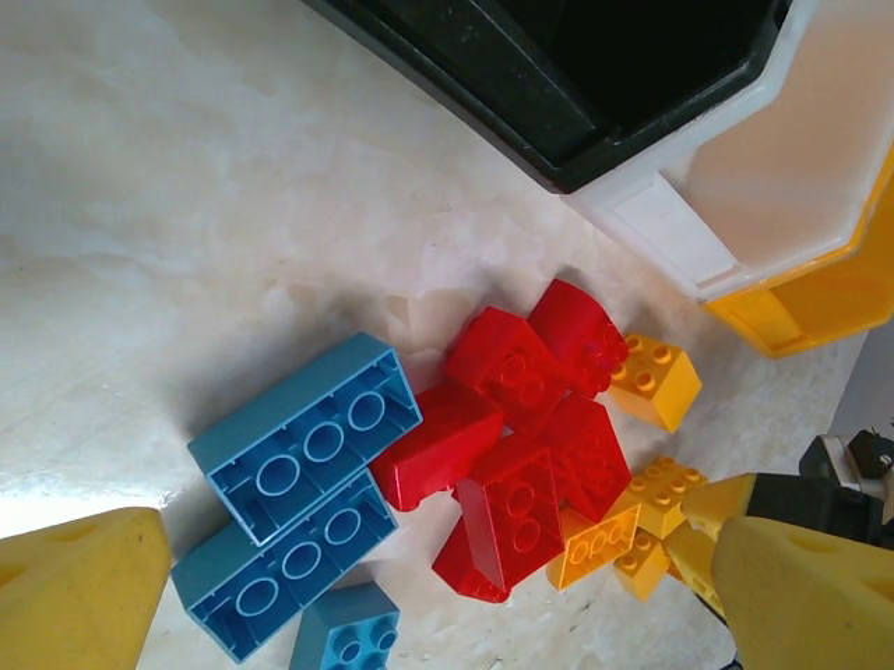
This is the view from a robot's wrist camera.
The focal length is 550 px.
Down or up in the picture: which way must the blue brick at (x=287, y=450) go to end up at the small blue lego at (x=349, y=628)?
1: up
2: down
2
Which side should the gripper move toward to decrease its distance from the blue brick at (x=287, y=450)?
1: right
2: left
2
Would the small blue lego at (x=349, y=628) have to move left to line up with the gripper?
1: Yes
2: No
2
